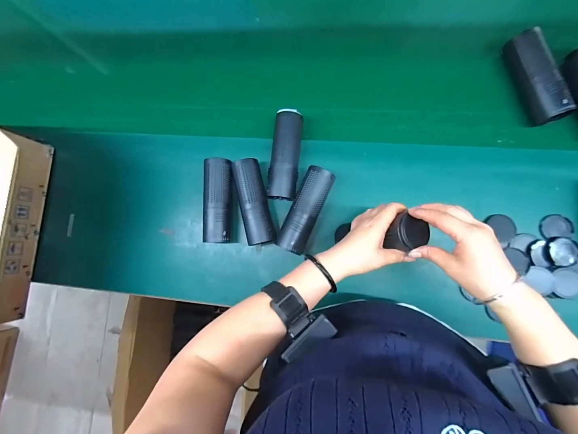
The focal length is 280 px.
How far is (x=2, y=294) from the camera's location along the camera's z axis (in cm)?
56.5

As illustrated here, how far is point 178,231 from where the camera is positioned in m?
0.600

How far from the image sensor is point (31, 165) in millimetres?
608

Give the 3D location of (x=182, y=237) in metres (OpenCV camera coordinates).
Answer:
(-0.228, 0.043, 0.597)

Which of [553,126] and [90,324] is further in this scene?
[90,324]

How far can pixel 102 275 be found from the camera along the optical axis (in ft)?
1.993

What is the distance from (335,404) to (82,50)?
5.805 feet

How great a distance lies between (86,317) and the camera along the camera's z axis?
4.410ft

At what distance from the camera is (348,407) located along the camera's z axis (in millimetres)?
171

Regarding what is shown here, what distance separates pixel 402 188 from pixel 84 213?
2.295 ft

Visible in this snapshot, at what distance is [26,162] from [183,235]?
0.374m

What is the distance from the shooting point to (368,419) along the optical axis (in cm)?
16.4

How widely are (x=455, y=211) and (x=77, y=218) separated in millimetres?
743

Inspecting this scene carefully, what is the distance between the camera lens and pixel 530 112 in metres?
0.502

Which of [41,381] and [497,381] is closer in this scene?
[497,381]

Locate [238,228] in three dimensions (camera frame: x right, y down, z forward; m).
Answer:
(-0.104, 0.024, 0.576)

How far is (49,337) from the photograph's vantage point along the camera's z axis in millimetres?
1381

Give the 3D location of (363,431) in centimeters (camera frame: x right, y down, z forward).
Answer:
(4.2, 12.1, 15.8)

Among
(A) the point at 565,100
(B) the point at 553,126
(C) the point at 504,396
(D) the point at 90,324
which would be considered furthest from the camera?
(D) the point at 90,324

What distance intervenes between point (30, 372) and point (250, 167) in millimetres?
1711

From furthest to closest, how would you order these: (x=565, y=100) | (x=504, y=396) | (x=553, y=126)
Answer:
(x=553, y=126), (x=565, y=100), (x=504, y=396)

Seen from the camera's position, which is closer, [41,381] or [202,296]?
[202,296]

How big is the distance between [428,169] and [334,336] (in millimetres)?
394
